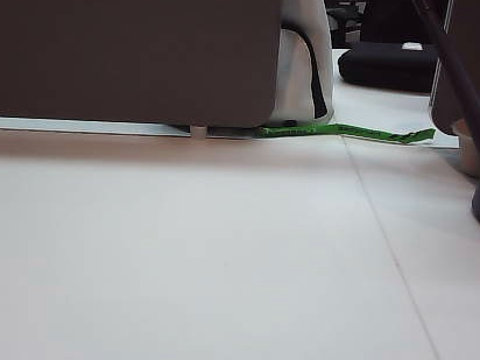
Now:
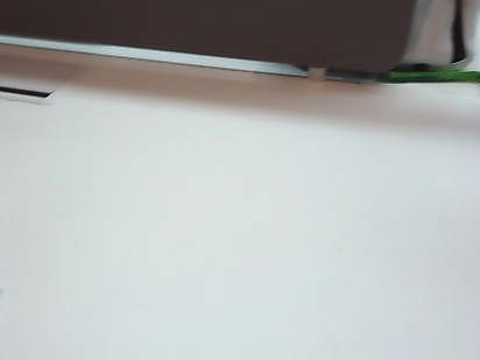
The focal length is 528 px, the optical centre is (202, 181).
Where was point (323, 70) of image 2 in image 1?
[203, 129]
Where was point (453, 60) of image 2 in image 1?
[316, 115]
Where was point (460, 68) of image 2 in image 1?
[324, 122]
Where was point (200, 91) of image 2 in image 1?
[87, 151]
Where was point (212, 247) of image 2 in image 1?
[99, 278]
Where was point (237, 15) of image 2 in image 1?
[118, 80]
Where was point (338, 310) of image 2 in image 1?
[229, 319]
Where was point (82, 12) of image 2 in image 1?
out of view
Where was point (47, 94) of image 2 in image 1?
out of view
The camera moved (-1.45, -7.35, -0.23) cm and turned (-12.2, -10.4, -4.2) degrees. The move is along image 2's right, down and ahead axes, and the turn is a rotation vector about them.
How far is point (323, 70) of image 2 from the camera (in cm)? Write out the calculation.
In image 1: (203, 129)
Lens distortion: small
With the camera's turn undone = (203, 129) rotated by (12.2, 10.4, 4.2) degrees = (311, 13)
Shift in y = 13 - 70 = -57 px
Pixels from centre = 13 - 181 = -168 px
Depth = (focal length · move down - pixels from centre · move ahead) / shift = (528 · (-7.35) - (-168) · (-0.23)) / (-57) = (-3880.8 - 38.64) / (-57) = -3919.44 / (-57) = 68.8 cm
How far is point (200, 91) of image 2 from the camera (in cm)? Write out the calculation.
In image 1: (87, 151)
Lens distortion: small
With the camera's turn undone = (87, 151) rotated by (12.2, 10.4, 4.2) degrees = (189, 32)
Shift in y = 32 - 91 = -59 px
Pixels from centre = 32 - 181 = -149 px
Depth = (focal length · move down - pixels from centre · move ahead) / shift = (528 · (-7.35) - (-149) · (-0.23)) / (-59) = (-3880.8 - 34.27) / (-59) = -3915.07 / (-59) = 66.4 cm
